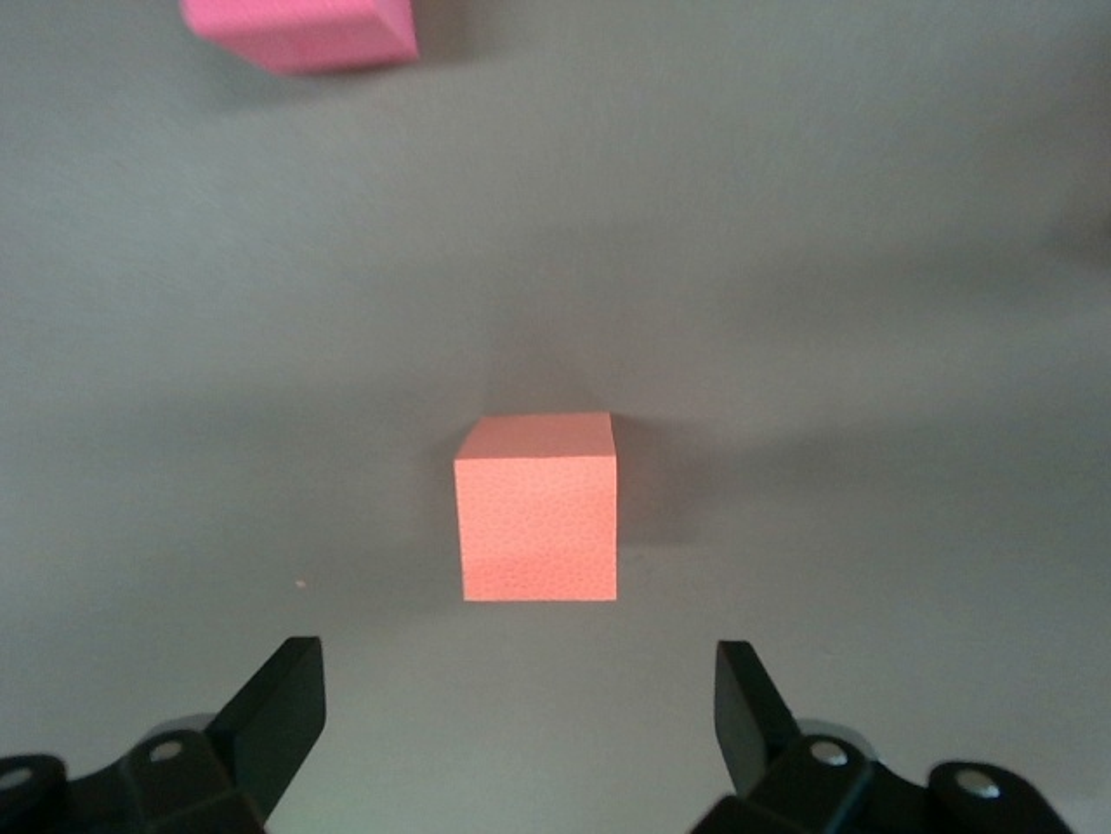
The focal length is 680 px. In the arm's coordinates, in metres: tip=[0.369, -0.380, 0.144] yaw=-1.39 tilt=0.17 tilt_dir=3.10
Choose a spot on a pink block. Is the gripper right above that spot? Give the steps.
Pink block: at (533, 473)
Where the gripper would land: (541, 533)
Gap right in the image ≈ -0.002 m
Gap up in the image ≈ 0.024 m
Image right, in the arm's axes = (cos(yaw), sin(yaw)) = (cos(-1.39), sin(-1.39)) = (0.180, -0.984)
Image up, in the arm's axes = (-sin(yaw), cos(yaw)) = (0.984, 0.180)
Move = gap right * image right + gap up * image up = -0.002 * (0.180, -0.984) + 0.024 * (0.984, 0.180) = (0.023, 0.006) m
Goal = tip + move = (0.369, -0.380) + (0.023, 0.006) = (0.392, -0.374) m
Distance to move = sqrt(0.023^2 + 0.006^2) = 0.024 m
Lined up (within 0.02 m)? 0.024 >= 0.02, so no
